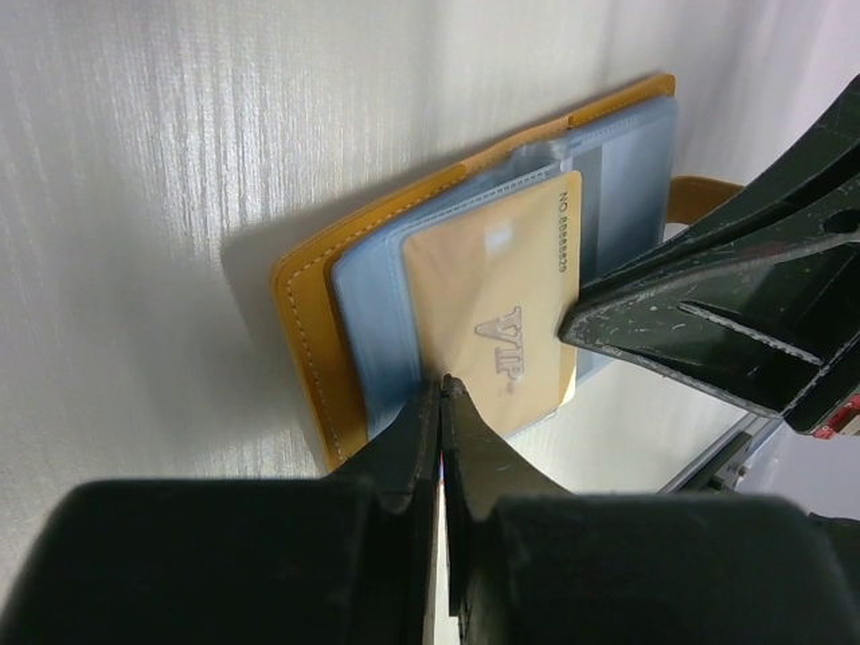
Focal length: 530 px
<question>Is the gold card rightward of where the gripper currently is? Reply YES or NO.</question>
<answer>YES</answer>
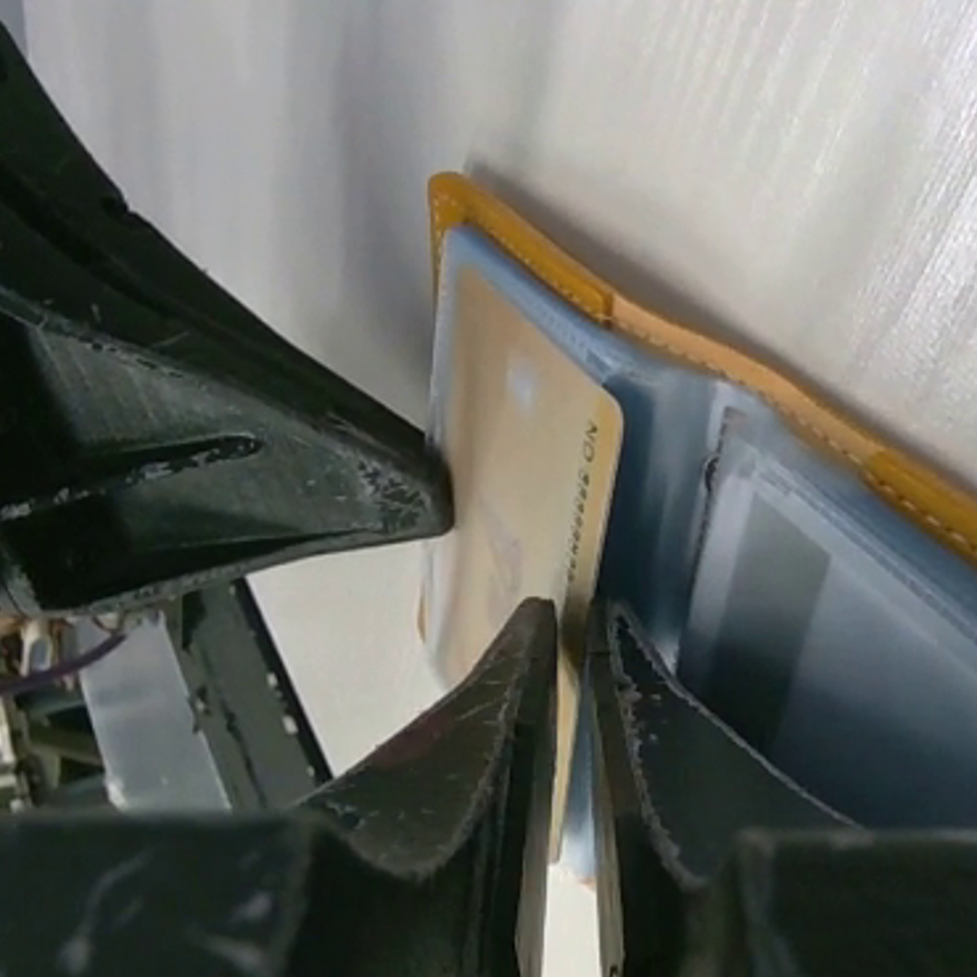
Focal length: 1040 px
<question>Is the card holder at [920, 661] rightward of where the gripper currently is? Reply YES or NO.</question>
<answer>YES</answer>
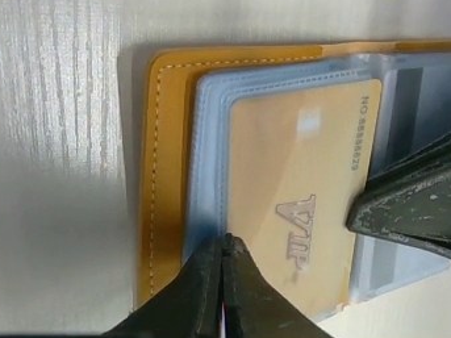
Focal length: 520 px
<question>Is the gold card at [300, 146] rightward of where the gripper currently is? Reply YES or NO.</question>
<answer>YES</answer>
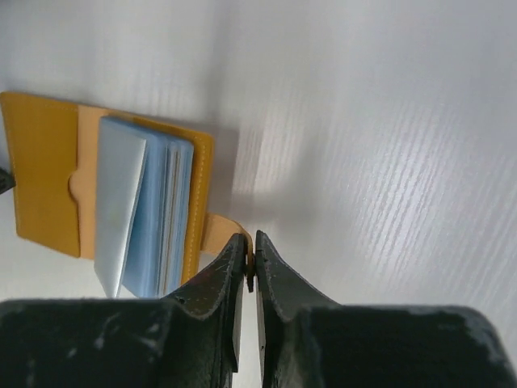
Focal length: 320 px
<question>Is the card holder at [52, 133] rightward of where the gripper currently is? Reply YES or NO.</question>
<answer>NO</answer>
